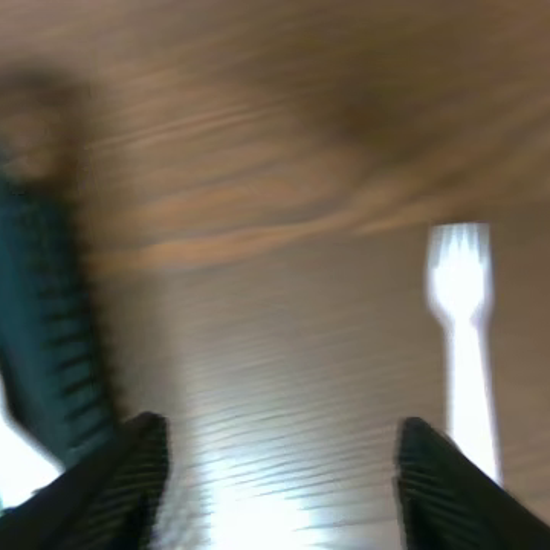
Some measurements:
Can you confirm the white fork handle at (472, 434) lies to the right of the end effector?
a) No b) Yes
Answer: b) Yes
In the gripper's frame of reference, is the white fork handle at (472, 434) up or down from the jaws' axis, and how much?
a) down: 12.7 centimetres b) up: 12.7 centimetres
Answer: a) down: 12.7 centimetres
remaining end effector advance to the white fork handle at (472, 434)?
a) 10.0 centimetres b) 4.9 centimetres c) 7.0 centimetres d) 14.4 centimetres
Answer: d) 14.4 centimetres
